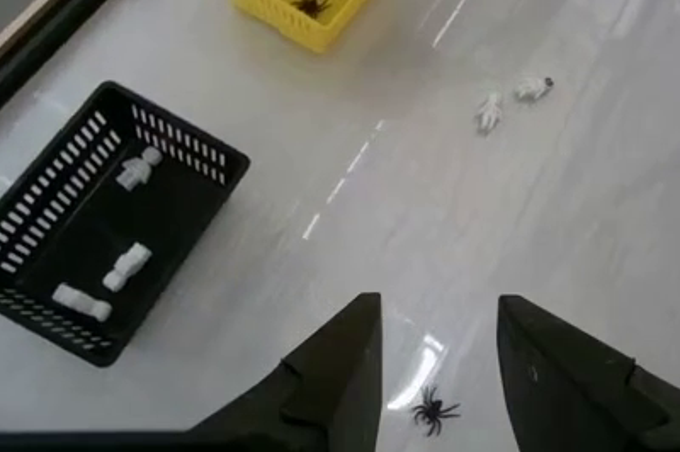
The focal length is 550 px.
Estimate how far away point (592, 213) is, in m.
0.46
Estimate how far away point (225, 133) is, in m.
0.42
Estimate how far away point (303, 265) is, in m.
0.40
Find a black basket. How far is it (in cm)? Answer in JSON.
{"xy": [99, 226], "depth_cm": 37.8}
